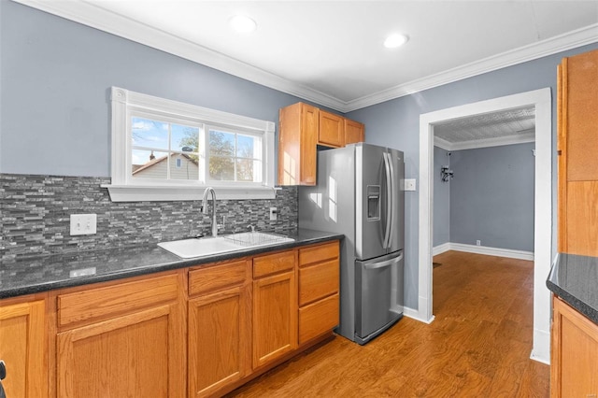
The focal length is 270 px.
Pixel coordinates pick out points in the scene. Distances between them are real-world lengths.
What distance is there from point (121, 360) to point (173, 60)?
79.1 inches

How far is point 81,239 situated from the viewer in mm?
1680

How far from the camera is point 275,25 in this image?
1915mm

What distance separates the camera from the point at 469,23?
6.23 feet

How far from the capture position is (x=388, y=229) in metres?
2.62

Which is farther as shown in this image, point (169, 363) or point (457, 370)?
point (457, 370)

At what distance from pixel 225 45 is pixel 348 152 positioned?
52.9 inches

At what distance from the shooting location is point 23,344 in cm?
108

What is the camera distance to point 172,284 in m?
1.47

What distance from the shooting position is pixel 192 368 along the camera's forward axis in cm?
154

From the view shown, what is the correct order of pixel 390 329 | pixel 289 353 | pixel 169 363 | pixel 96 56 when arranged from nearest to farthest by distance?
1. pixel 169 363
2. pixel 96 56
3. pixel 289 353
4. pixel 390 329

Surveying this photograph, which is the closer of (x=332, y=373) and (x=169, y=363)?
(x=169, y=363)

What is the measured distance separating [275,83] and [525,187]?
18.2ft

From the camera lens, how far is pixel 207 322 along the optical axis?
1.62 meters

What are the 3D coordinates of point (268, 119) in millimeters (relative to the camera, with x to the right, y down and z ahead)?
(-305, -802, 2742)

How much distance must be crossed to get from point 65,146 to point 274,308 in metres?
1.69

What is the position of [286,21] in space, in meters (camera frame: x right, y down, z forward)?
(-0.09, -1.21, 1.86)

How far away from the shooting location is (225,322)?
169 centimetres

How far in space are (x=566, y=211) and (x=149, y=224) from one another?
8.55 feet

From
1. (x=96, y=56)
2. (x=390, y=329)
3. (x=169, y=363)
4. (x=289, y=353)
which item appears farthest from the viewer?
(x=390, y=329)

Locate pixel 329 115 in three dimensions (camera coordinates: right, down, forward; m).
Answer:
(0.32, -0.89, 2.91)

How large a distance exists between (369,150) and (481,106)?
1101 mm

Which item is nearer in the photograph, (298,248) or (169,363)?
(169,363)
